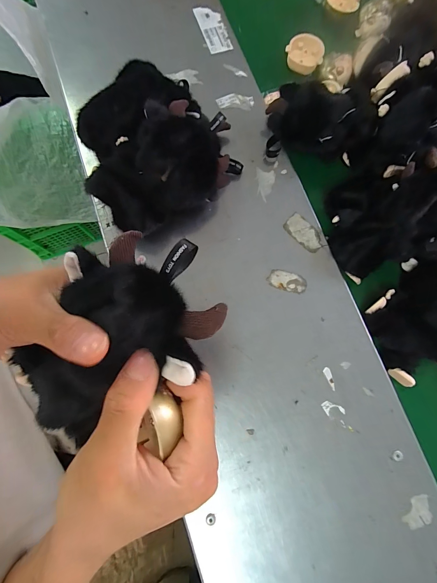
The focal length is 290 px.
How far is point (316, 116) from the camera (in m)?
0.305
